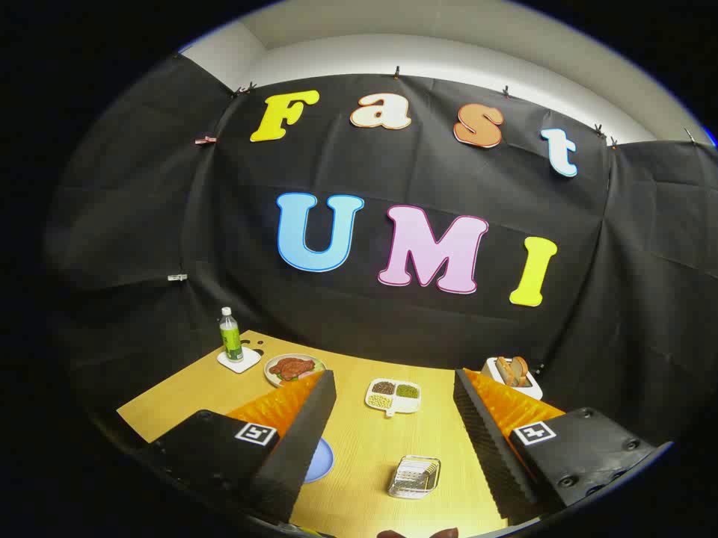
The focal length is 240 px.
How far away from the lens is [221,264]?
0.971 metres

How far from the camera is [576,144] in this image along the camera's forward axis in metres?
0.592

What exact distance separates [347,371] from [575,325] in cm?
99.6

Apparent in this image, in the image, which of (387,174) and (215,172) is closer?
(387,174)

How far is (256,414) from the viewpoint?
8.5 centimetres

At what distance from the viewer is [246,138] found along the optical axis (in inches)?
32.87

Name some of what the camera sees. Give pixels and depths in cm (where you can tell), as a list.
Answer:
- wire cutlery holder (415, 477)
- white coaster (240, 365): 70.8 cm
- wooden table (364, 441): 44.0 cm
- blue plate (320, 459)

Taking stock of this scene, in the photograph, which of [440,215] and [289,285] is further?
[289,285]

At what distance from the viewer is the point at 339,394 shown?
64.0cm

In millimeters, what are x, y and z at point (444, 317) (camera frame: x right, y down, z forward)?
(315, 210, 856)

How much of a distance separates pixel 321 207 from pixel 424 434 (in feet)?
2.846

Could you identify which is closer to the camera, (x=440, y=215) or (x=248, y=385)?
(x=248, y=385)

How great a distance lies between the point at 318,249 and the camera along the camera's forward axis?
0.881 meters

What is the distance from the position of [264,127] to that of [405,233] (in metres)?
0.793

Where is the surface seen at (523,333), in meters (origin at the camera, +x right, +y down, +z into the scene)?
(0.672, 0.307, 0.813)

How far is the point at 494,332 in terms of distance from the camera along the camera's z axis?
2.733ft

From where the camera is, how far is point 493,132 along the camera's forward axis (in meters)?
0.688

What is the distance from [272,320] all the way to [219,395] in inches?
19.21
